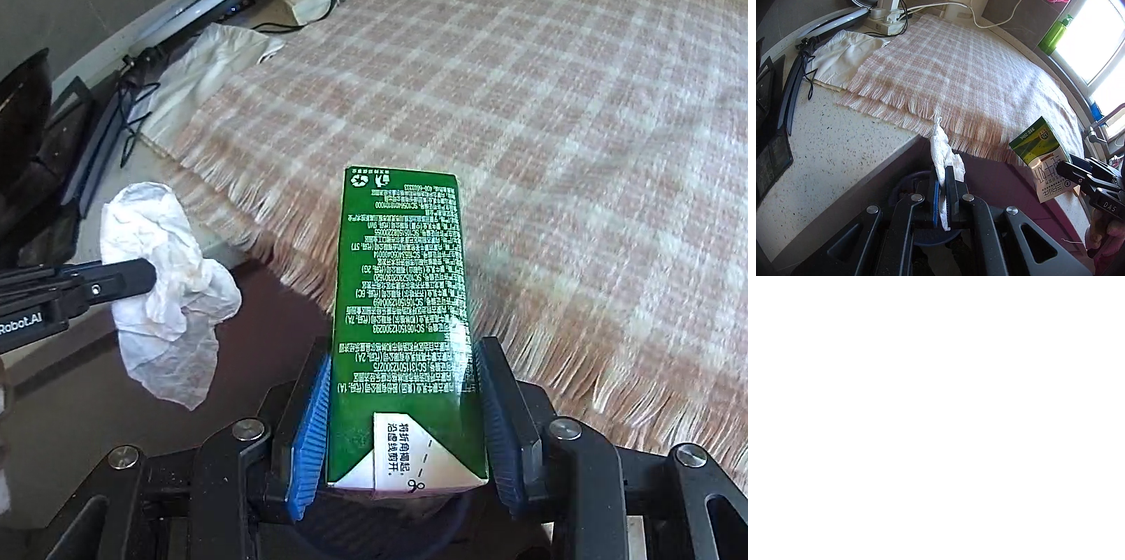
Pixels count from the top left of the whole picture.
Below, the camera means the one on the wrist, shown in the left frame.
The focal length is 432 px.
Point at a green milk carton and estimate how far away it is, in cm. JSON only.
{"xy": [401, 318], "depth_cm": 11.6}
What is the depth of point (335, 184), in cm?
27.4
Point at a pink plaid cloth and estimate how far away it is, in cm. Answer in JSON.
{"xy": [661, 136], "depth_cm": 23.3}
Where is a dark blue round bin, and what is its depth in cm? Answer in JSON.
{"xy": [388, 534], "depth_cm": 46.1}
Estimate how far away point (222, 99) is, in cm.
35.9
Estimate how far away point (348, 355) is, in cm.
10.9
